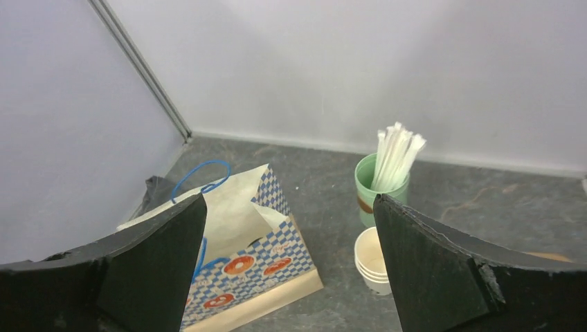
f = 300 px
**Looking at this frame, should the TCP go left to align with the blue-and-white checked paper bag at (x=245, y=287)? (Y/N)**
Y

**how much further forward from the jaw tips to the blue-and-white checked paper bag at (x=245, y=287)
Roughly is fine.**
Still 8cm.

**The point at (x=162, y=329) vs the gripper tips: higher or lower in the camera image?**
In the camera image, the point at (x=162, y=329) appears lower than the gripper tips.

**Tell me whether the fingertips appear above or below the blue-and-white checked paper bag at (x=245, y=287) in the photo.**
The fingertips appear above the blue-and-white checked paper bag at (x=245, y=287) in the photo.

